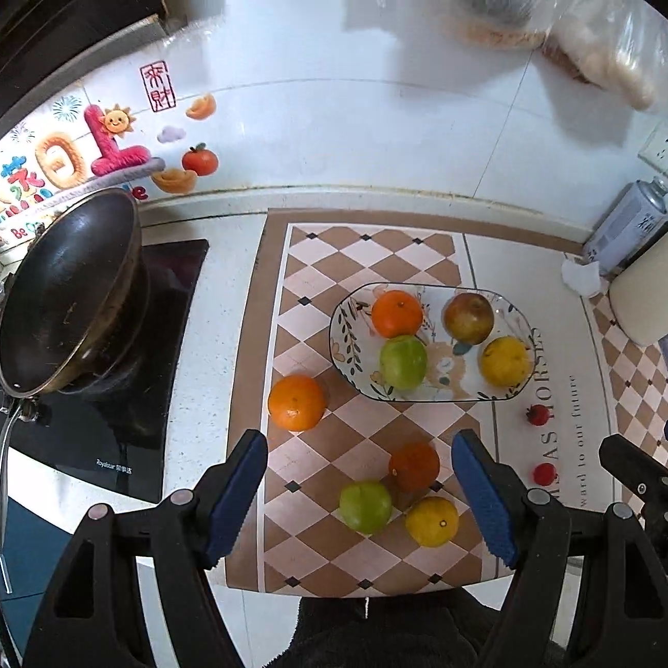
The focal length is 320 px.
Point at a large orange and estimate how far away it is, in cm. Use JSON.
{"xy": [297, 402], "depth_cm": 32.1}
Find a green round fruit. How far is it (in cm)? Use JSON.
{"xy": [402, 360], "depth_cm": 33.3}
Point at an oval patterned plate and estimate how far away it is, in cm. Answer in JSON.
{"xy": [453, 376], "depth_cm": 38.4}
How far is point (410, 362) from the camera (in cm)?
33.4
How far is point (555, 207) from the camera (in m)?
0.457
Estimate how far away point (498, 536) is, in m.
0.071
